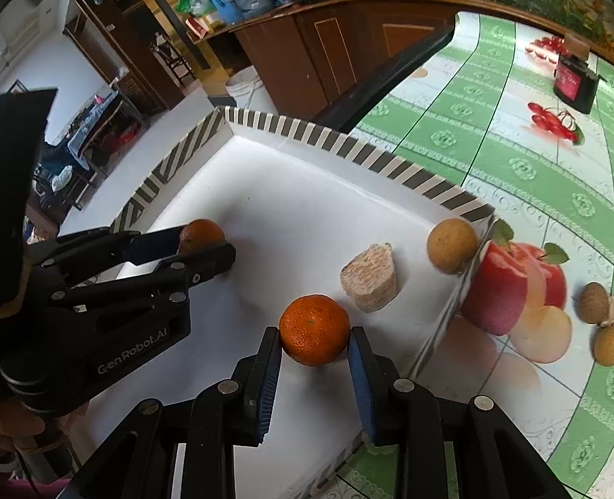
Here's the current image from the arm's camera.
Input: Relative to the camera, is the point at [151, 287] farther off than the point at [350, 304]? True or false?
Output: False.
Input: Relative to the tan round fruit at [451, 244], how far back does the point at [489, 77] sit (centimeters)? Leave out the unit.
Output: 9.0
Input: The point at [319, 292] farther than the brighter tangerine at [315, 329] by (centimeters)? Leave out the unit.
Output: 3.8
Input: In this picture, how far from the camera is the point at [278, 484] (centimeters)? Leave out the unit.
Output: 10.1
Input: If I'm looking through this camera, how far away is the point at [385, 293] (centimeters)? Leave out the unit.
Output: 12.7
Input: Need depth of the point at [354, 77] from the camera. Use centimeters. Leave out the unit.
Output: 113.3
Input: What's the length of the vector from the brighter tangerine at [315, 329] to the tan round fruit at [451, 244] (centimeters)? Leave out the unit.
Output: 7.7
